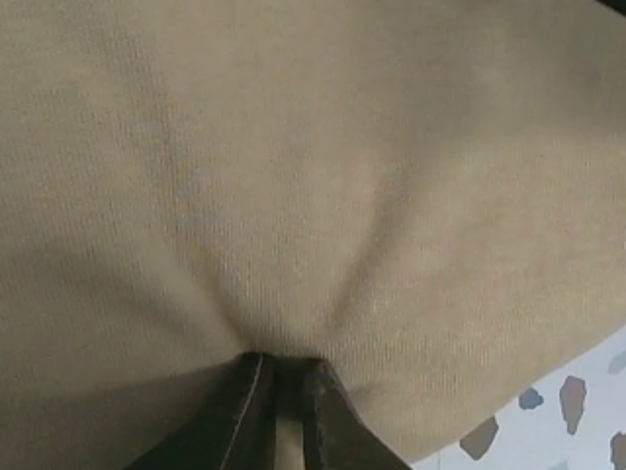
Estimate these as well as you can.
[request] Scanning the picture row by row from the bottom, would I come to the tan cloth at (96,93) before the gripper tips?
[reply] no
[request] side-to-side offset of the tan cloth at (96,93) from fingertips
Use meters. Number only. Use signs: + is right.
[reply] -0.027
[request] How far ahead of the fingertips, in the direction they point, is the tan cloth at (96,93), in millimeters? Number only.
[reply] 13
